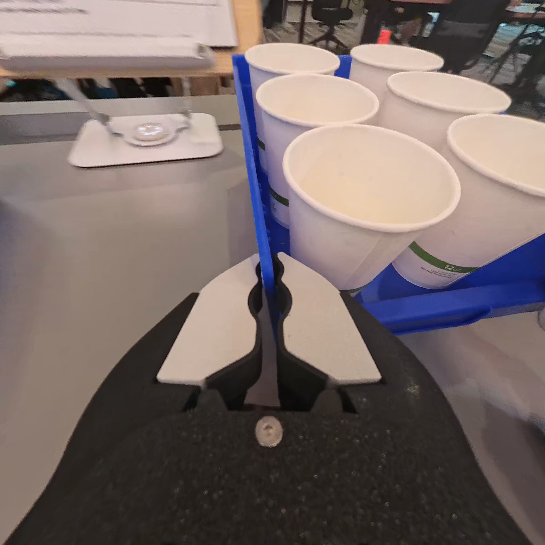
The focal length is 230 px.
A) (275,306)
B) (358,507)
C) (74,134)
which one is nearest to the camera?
(358,507)

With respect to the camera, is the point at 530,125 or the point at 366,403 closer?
the point at 366,403

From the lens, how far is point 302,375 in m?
0.068

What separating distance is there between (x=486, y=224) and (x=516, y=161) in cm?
4.8

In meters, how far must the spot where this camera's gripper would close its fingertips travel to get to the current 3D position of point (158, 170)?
0.302

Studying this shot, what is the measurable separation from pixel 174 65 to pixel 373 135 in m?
0.260

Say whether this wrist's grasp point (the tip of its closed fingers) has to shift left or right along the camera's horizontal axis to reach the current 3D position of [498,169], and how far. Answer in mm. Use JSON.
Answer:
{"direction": "right", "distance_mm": 142}

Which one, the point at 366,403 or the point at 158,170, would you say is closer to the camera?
the point at 366,403

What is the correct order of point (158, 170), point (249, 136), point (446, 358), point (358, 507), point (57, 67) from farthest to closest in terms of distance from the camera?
point (158, 170) > point (57, 67) > point (446, 358) > point (249, 136) > point (358, 507)

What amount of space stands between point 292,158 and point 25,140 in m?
0.509

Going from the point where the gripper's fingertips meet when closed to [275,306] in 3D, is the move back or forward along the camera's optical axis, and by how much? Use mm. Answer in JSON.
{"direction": "back", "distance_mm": 19}

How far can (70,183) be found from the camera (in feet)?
1.038

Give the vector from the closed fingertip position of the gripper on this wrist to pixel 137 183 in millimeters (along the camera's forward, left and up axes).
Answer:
(181, 190, 117)

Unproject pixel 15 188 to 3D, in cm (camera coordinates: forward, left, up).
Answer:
(30.5, 34.3, 11.2)

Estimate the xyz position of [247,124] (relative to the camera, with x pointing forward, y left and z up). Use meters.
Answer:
(0.164, 0.018, 0.106)

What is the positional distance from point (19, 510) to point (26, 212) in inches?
11.77

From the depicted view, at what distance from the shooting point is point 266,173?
0.259 m

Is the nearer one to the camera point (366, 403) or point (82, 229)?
point (366, 403)

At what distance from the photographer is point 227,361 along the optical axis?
6.8 centimetres

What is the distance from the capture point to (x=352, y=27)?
4.129 m

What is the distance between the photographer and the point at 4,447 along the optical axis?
152 millimetres

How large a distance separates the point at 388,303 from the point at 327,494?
124 millimetres

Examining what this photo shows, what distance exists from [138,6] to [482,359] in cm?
47.9

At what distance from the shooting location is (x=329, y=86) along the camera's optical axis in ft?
0.582

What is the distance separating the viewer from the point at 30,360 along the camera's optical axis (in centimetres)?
18.3

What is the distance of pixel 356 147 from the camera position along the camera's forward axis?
0.142m

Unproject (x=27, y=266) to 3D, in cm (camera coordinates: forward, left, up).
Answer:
(23.5, 25.2, 0.6)
